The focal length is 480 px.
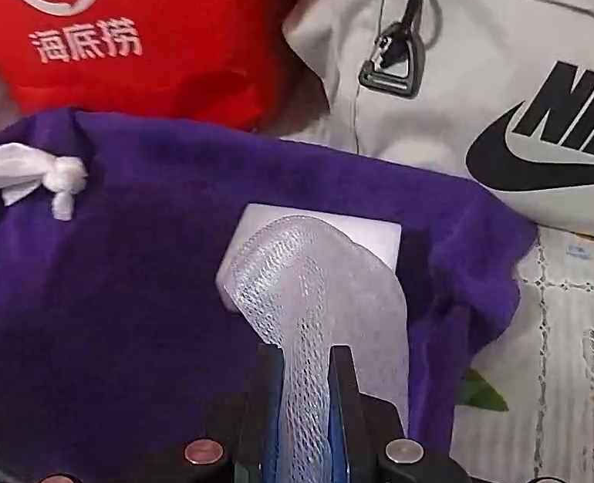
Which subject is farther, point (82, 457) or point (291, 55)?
point (291, 55)

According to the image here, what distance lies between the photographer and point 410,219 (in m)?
0.240

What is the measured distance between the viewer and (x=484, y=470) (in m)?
0.183

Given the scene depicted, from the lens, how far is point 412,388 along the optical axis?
0.624 ft

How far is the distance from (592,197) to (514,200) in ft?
0.145

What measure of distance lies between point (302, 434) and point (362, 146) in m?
0.182

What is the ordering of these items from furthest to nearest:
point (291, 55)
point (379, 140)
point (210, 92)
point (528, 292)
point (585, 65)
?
point (291, 55)
point (210, 92)
point (379, 140)
point (528, 292)
point (585, 65)

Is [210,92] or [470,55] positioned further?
[210,92]

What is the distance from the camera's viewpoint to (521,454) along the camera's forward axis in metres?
0.184

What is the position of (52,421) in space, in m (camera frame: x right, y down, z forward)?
(-0.125, 0.092, 0.207)

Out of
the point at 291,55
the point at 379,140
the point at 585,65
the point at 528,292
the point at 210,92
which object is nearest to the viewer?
the point at 585,65

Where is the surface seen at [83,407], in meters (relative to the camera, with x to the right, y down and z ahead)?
(-0.108, 0.084, 0.213)

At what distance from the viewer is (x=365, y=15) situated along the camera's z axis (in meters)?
0.236

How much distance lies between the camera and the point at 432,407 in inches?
6.86

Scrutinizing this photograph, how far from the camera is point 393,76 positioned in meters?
0.228

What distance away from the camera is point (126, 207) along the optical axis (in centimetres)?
29.2

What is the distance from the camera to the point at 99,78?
0.297 meters

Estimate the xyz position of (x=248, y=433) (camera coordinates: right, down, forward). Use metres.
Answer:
(-0.009, 0.035, 0.082)

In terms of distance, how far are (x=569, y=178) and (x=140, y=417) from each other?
0.804 ft

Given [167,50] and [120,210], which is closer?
[167,50]

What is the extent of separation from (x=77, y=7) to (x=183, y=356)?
8.68 inches

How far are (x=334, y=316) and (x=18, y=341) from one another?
8.06 inches

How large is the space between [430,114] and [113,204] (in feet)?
0.669
